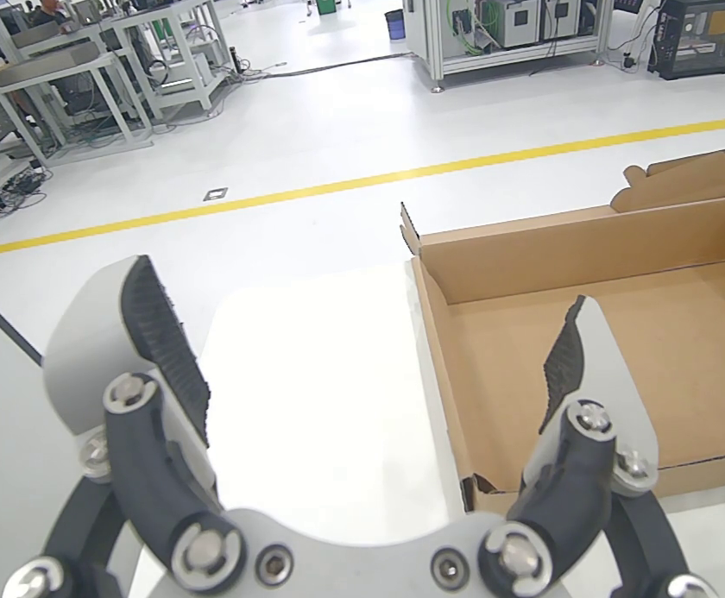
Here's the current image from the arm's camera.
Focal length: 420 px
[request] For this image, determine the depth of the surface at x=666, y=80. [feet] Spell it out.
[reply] eight feet
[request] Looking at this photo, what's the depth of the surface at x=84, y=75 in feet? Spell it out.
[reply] eleven feet
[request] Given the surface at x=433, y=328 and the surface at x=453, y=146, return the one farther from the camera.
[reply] the surface at x=453, y=146
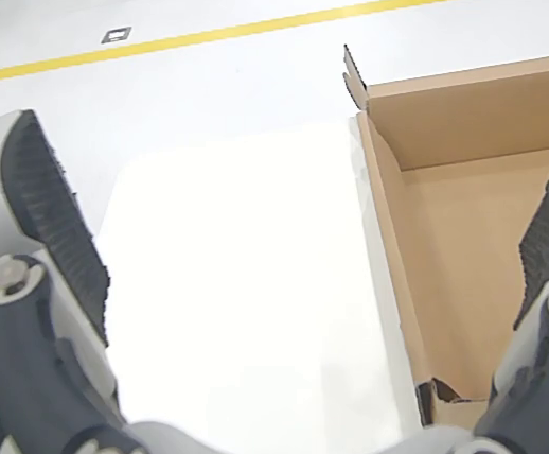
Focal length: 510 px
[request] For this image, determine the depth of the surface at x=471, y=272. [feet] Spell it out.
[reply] one foot
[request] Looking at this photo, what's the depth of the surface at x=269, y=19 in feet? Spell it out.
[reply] seven feet
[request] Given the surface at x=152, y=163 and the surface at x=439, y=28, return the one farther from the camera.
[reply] the surface at x=439, y=28
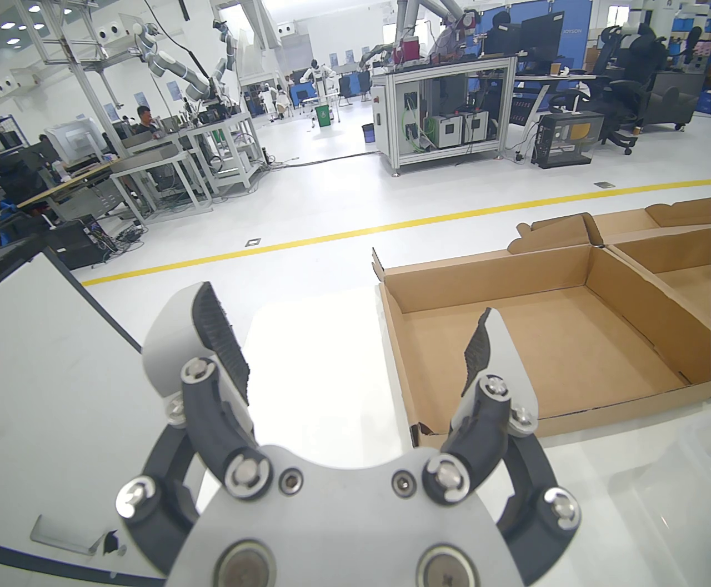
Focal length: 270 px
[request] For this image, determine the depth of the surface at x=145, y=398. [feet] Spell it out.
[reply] two feet
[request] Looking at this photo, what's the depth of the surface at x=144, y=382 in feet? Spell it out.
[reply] two feet
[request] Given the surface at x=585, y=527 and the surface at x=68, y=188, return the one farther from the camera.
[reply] the surface at x=68, y=188
